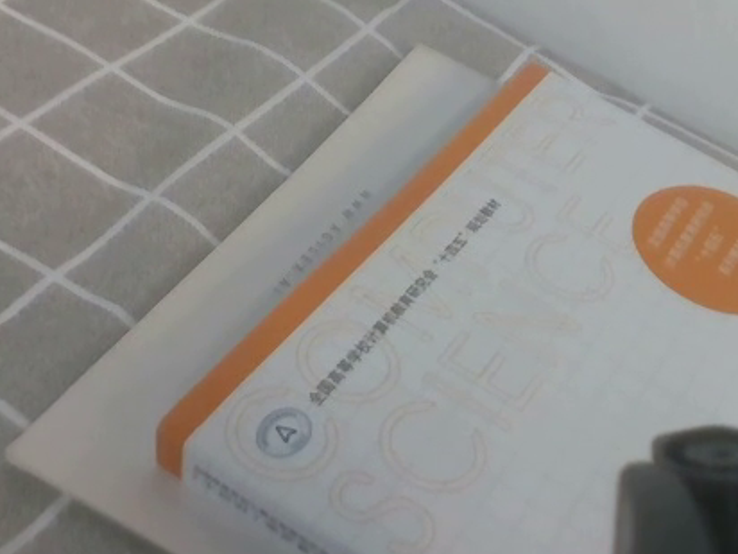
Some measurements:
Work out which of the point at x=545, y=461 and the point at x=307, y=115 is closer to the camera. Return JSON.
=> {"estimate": "point at x=545, y=461"}
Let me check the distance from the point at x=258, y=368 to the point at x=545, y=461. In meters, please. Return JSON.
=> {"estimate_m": 0.072}
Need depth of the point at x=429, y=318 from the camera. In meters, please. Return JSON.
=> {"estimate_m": 0.278}
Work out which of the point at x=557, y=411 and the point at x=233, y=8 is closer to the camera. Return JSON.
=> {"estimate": "point at x=557, y=411"}
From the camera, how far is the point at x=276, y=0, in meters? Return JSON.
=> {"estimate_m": 0.403}
